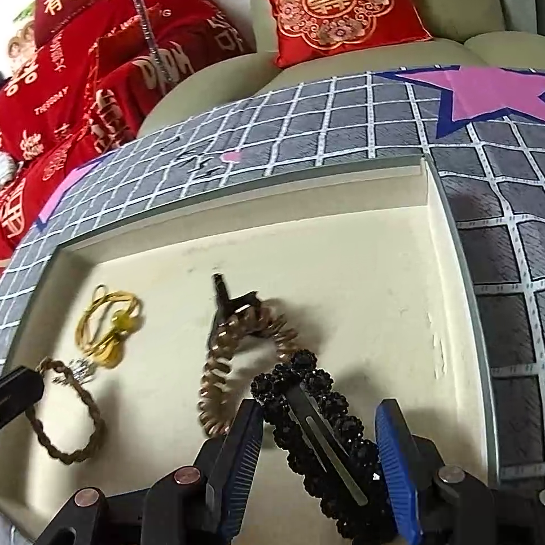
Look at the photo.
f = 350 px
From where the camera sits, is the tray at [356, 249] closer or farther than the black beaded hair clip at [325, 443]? Farther.
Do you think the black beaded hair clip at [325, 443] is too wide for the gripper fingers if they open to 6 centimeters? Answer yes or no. No.
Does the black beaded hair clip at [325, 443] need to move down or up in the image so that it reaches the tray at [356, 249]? Up.
